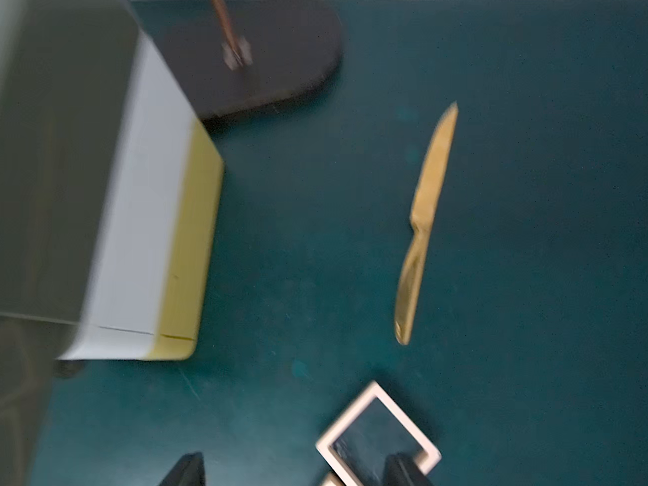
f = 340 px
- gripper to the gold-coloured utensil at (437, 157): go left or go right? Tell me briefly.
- Right, I think.
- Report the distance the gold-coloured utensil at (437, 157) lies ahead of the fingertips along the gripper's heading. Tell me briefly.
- About 30.1 cm along the axis.
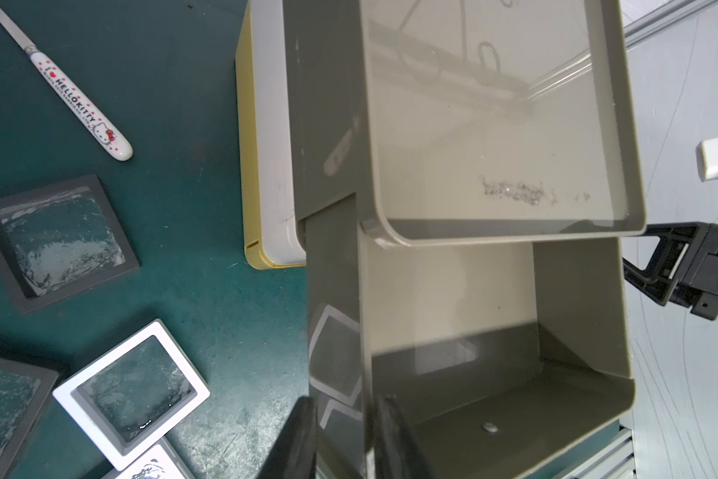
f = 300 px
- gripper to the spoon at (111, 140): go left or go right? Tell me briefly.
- Left, I think.
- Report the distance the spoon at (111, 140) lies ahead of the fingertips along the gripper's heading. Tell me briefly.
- About 16.9 cm along the axis.
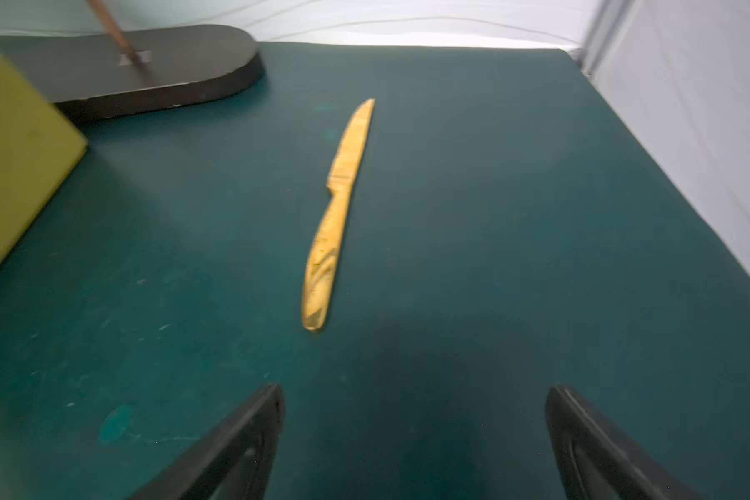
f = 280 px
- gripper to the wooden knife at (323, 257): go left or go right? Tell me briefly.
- Left, I think.
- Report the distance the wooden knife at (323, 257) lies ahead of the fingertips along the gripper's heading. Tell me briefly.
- About 10.0 cm along the axis.
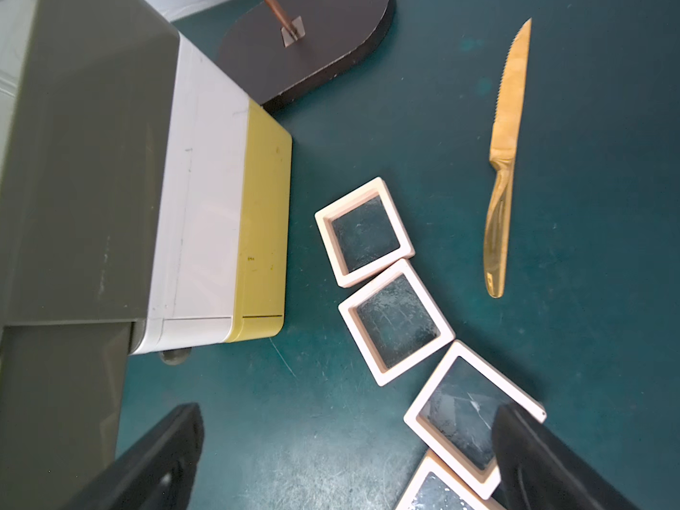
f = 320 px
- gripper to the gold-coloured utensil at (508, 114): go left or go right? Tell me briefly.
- Right, I think.
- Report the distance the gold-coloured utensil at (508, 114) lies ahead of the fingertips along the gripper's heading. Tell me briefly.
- About 23.1 cm along the axis.
